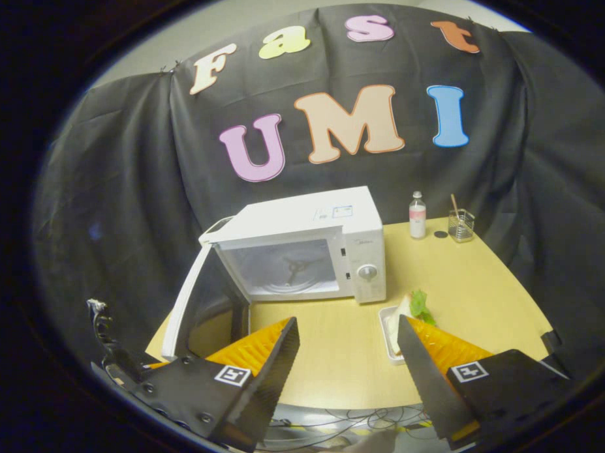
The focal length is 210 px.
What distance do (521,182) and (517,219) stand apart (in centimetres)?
21.5

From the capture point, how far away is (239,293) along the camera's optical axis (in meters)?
0.562

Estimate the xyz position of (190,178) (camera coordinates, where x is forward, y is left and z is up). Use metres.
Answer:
(0.939, 0.582, 0.277)

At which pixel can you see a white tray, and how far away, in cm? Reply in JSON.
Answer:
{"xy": [393, 323], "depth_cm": 37.1}

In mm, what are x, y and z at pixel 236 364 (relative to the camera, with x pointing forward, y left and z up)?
(80, 38, -77)

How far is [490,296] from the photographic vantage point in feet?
1.132

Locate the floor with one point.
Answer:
(359, 418)

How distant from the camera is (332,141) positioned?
711 mm

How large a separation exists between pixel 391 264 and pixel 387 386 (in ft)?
1.411

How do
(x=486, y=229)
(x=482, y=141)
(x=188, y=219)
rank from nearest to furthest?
1. (x=482, y=141)
2. (x=486, y=229)
3. (x=188, y=219)

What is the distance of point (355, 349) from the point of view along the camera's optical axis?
1.219 ft

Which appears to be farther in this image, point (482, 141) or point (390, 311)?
point (482, 141)

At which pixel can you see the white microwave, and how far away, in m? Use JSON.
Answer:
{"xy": [346, 222], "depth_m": 0.425}

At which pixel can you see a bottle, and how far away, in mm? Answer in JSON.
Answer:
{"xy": [418, 216], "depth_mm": 654}

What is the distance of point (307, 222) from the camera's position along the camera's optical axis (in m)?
0.470

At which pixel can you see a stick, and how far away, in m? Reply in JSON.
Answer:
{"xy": [454, 204], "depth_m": 0.629}

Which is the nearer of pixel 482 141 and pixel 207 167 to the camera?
pixel 482 141

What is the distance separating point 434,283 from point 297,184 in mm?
645

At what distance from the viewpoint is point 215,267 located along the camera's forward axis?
0.481m

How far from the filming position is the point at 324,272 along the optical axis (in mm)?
583

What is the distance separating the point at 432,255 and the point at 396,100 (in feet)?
2.105

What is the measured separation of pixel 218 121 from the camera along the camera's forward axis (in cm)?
76.7
